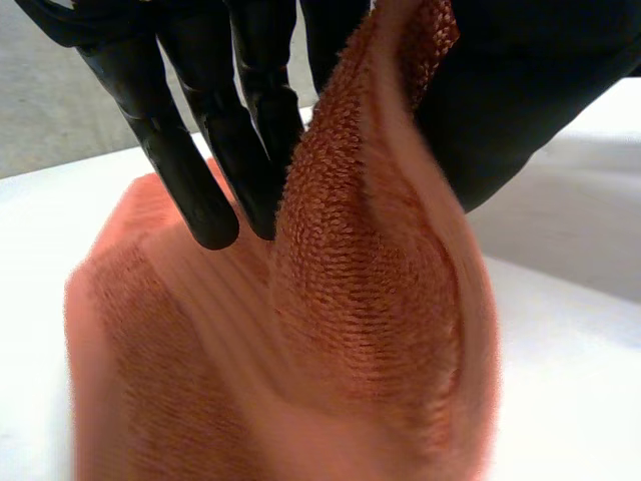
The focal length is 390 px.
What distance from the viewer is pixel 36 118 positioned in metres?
0.513

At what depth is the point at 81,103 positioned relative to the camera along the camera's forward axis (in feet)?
1.768

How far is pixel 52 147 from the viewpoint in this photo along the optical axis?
533 mm

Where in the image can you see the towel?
(371,301)

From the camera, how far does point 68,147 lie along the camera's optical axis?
0.545 meters

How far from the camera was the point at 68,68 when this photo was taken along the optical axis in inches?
20.43

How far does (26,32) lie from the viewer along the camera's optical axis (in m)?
0.484

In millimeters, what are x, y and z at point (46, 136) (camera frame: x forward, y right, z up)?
(526, -371, 145)

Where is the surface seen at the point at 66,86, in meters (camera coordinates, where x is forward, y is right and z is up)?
(0.523, -0.342, 0.211)

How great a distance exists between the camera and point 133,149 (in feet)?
1.902

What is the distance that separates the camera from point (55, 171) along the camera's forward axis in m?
0.502
